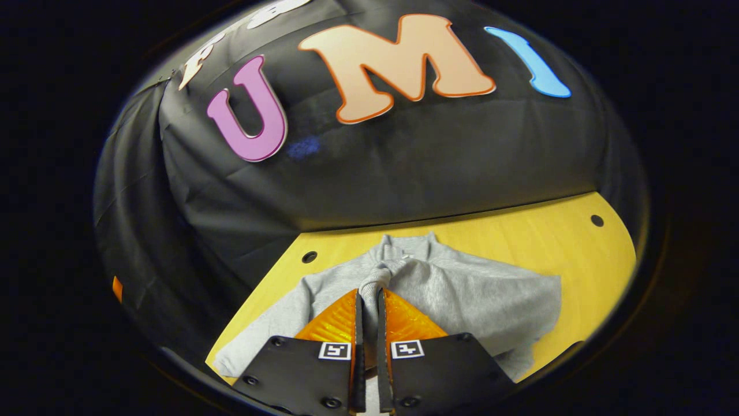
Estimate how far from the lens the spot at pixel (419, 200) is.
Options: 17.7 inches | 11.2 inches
17.7 inches
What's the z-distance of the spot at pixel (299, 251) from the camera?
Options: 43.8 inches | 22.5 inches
22.5 inches
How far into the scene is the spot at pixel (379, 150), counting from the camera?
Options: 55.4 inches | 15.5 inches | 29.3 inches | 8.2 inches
15.5 inches
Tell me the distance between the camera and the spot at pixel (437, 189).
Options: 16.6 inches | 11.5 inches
16.6 inches
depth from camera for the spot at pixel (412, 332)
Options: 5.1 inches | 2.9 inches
2.9 inches
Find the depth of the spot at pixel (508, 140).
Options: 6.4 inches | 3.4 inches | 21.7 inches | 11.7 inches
11.7 inches
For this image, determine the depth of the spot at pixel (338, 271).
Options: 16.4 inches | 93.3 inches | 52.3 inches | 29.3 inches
16.4 inches
